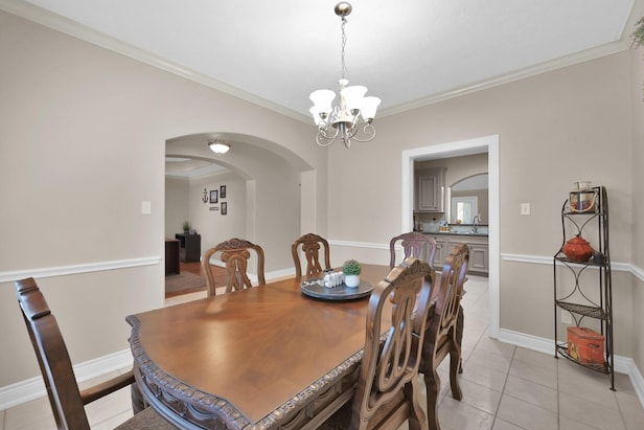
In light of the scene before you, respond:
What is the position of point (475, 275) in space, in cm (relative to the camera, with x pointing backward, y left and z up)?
(-564, -315, -125)

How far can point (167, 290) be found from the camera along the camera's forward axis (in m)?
4.49

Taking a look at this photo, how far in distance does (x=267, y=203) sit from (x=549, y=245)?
14.8 ft

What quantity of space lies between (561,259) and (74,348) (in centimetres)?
401

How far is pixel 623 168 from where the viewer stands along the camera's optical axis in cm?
226

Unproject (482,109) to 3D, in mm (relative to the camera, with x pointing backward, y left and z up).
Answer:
(-2947, -1730, 1142)

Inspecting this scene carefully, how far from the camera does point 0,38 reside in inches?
69.6

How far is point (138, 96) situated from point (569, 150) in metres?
3.89

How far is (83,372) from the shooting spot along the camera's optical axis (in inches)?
82.3

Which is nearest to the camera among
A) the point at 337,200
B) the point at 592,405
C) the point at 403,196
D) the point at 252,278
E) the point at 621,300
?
the point at 592,405

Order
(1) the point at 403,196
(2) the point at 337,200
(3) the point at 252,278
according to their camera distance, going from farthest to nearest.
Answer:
1. (3) the point at 252,278
2. (2) the point at 337,200
3. (1) the point at 403,196

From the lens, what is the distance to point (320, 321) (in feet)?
4.32

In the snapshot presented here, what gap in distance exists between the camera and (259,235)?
545 cm

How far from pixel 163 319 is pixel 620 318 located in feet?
11.0

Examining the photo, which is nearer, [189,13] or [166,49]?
[189,13]

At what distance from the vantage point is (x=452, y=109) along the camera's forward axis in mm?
3144

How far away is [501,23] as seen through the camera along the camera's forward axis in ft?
6.67

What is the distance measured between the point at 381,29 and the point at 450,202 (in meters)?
5.26

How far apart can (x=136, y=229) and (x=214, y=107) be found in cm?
147

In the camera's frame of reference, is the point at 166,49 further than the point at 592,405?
Yes

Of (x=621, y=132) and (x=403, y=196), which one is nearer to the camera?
(x=621, y=132)

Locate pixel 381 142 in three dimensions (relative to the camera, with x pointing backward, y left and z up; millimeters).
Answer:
(-3735, -809, 994)

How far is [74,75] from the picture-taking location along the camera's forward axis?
204 centimetres
